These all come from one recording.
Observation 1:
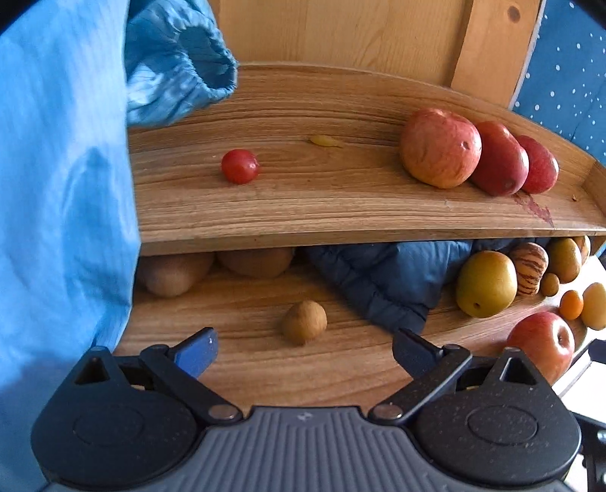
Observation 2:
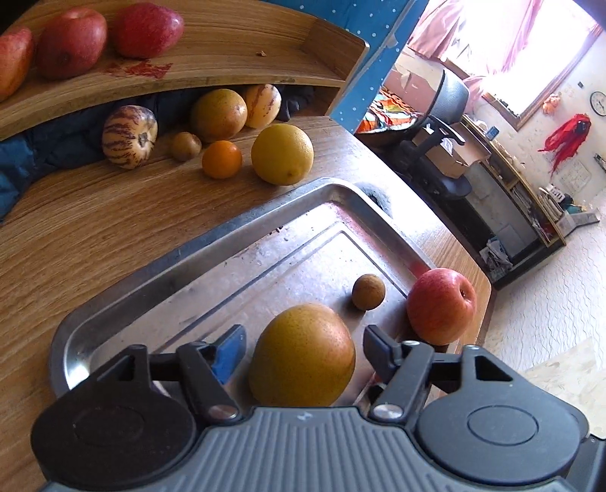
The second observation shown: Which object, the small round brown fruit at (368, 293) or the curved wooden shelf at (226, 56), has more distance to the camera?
The curved wooden shelf.

